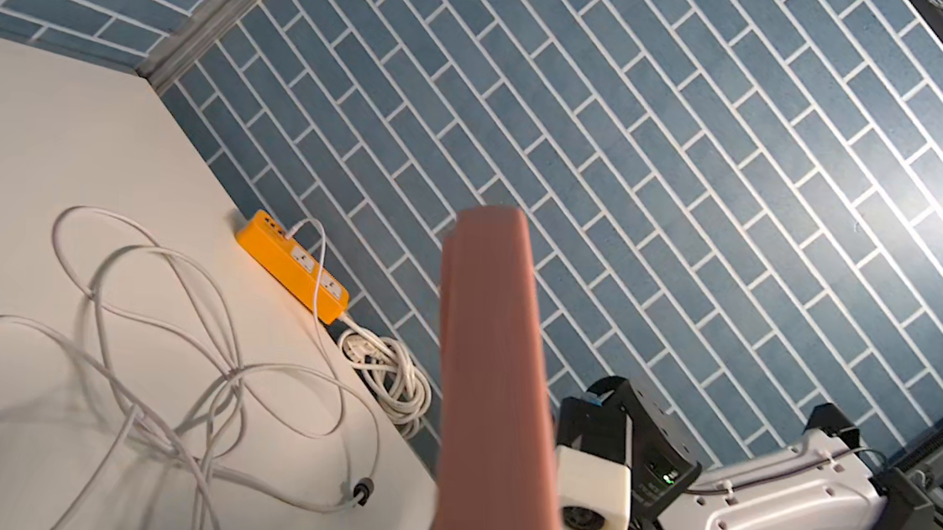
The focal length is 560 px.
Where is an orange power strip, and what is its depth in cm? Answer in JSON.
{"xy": [283, 257], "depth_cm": 68.7}
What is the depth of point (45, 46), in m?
0.631
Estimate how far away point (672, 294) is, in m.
0.747
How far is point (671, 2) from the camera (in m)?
0.732
